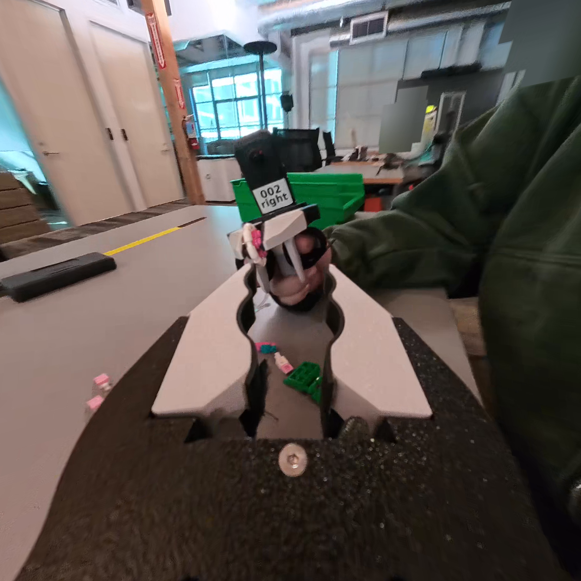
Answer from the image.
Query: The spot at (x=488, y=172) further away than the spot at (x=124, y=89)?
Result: no
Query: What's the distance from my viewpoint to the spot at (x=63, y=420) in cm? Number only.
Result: 17.9
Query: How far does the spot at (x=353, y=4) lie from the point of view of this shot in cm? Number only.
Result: 384.8
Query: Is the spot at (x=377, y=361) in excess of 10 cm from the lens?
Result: no
